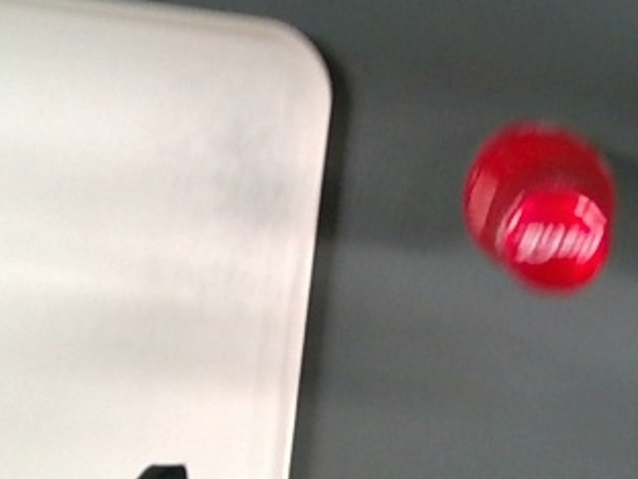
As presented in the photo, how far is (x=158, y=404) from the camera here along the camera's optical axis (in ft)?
1.364

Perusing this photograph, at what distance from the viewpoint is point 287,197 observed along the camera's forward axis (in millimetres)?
386

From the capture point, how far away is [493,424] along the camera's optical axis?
38.5 cm

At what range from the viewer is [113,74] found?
39.3 cm

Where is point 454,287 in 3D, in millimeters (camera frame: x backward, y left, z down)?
(-378, -66, 23)

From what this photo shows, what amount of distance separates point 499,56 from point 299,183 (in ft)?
0.368

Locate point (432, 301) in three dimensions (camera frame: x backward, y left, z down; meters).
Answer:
(-0.381, -0.056, 0.030)

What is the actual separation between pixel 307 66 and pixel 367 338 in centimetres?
13.4

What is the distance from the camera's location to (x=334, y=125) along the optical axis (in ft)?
1.235

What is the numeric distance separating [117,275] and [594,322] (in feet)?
0.766

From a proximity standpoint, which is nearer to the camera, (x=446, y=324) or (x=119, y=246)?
(x=446, y=324)

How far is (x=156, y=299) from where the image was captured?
407mm

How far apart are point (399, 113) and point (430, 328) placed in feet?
0.344

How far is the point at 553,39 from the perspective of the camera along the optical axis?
0.350 meters

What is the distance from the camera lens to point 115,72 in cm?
39.2

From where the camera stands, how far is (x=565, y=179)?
7.56 inches

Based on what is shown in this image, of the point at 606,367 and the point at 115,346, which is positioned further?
the point at 115,346

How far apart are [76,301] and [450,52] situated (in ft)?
0.722

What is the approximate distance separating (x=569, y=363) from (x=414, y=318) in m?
0.079

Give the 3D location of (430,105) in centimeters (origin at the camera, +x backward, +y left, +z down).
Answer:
(-36.6, -5.3, -6.3)

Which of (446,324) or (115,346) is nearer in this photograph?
(446,324)
